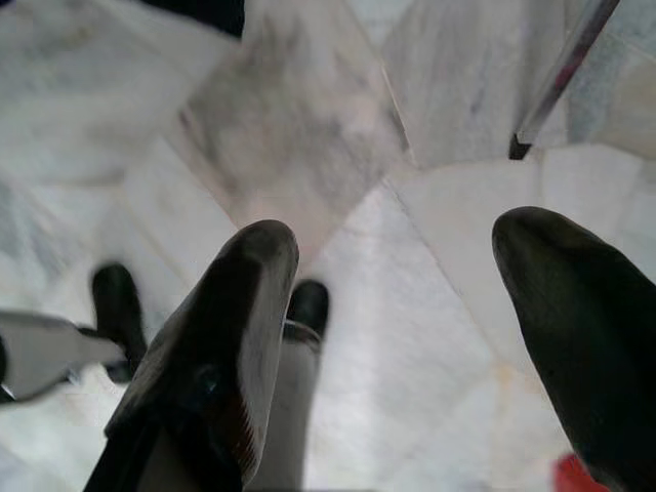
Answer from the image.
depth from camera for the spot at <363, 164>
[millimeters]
The spot at <363, 164> appears at a camera distance of 581 mm.

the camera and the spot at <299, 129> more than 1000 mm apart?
No.

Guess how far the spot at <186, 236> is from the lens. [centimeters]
The spot at <186, 236> has a depth from the camera of 59.5 cm.

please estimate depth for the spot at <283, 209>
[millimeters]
The distance between the lens and the spot at <283, 209> is 589 mm.

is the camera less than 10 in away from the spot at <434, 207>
No.

